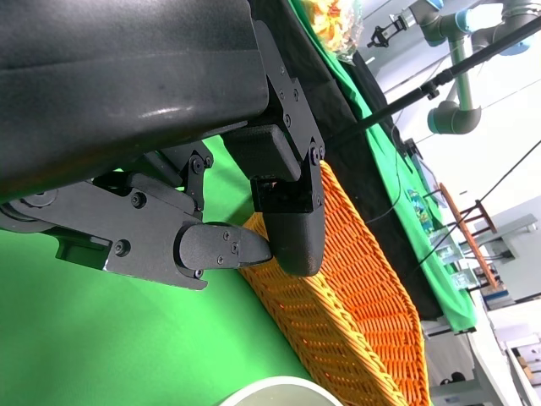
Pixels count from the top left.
The camera sees the spot at pixel column 252, row 138 at a depth of 108 millimetres.
The spot at pixel column 244, row 252 lies at roughly 129 millimetres from the camera.
The depth of the spot at pixel column 326, row 291 is 272 millimetres.
Depth-wise, of the spot at pixel column 413, row 123 and the spot at pixel column 190, row 76, the nearer is the spot at pixel column 190, row 76.
